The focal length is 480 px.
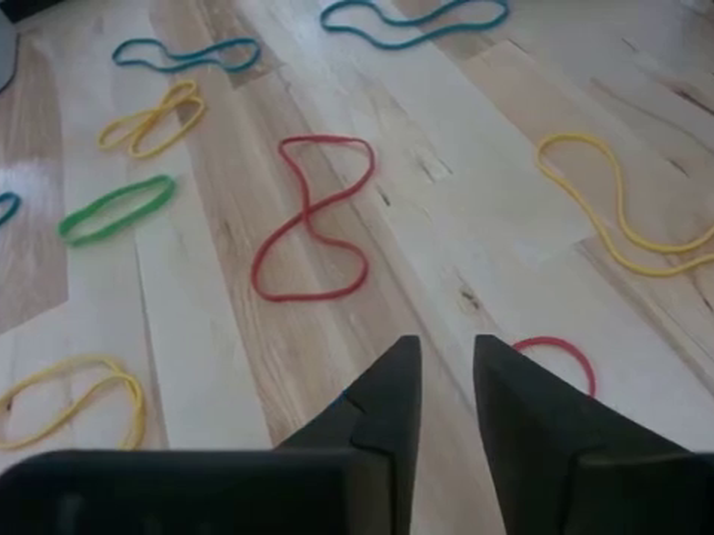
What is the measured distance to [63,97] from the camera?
0.411 meters

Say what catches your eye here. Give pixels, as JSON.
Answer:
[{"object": "figure-eight red band", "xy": [307, 213]}]

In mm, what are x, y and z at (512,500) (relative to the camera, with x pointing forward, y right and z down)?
(78, 26, 39)

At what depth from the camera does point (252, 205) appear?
279 mm

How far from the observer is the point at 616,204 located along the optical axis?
21.0cm

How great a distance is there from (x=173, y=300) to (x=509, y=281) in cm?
17.0

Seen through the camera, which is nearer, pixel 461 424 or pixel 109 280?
pixel 461 424

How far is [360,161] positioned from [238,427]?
152mm

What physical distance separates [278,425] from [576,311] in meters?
0.132

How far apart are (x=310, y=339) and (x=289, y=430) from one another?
0.040 metres

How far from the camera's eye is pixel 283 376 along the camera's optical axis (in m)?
0.216

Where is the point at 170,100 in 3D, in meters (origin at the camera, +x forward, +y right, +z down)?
(0.364, -0.135, -0.122)

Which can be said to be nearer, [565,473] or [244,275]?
[565,473]

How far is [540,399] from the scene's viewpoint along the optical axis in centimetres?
7.2

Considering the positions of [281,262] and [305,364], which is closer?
[305,364]

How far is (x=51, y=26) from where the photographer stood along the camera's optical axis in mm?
494

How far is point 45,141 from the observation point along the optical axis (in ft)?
1.247

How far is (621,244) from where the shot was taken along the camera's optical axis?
0.200m
